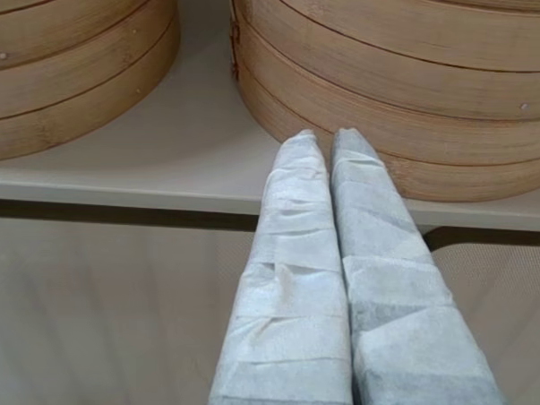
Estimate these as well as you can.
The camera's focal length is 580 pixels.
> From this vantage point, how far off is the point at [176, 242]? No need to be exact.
34 centimeters
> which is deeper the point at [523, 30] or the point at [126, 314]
The point at [126, 314]
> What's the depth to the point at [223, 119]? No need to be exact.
36 centimeters
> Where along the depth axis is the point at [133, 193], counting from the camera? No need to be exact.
32 centimeters
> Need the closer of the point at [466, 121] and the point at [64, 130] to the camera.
The point at [466, 121]
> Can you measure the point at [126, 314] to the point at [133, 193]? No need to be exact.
12 centimeters
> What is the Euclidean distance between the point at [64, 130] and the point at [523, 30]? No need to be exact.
26 centimeters
